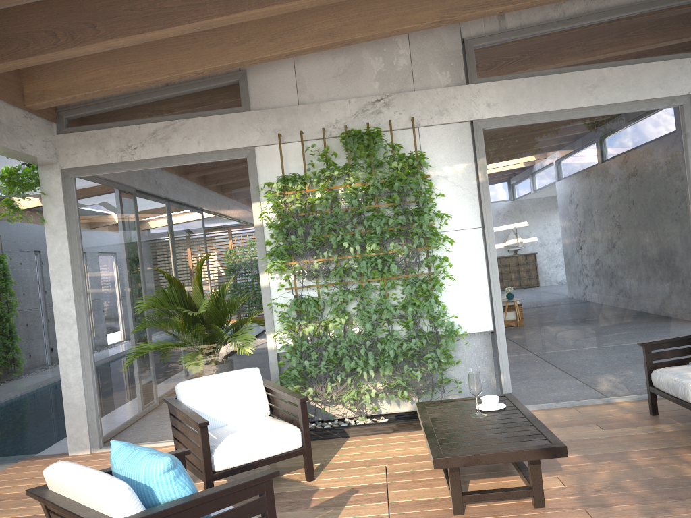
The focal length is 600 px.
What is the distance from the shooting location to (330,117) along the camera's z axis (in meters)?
5.44

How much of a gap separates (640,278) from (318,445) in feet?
10.5

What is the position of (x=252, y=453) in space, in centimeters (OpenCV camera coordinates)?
(-62, 129, 398)

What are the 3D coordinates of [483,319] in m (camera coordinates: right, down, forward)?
(1.25, 0.55, 5.41)

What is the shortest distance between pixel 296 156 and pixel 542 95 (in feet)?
7.48

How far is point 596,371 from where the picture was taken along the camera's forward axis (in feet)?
17.7

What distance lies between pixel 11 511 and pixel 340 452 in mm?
2398

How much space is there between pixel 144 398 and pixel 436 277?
2922 mm

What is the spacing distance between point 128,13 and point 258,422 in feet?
9.89

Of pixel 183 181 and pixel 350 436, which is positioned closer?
pixel 350 436

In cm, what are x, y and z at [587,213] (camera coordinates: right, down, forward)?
(218, -41, 539)

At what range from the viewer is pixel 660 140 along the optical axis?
5361 mm

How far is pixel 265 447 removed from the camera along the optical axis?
13.2 ft

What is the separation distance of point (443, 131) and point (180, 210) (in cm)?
252

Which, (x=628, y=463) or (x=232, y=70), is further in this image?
(x=232, y=70)

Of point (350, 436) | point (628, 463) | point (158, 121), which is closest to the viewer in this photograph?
point (628, 463)

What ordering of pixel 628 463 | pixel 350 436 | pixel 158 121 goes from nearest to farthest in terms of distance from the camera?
pixel 628 463 < pixel 350 436 < pixel 158 121

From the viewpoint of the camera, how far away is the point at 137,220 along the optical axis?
5576mm

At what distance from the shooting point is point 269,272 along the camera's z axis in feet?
17.5

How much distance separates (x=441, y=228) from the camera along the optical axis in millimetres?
5323

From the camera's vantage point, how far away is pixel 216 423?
14.3 ft

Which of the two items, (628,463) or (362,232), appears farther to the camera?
(362,232)

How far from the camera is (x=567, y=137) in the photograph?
17.7ft
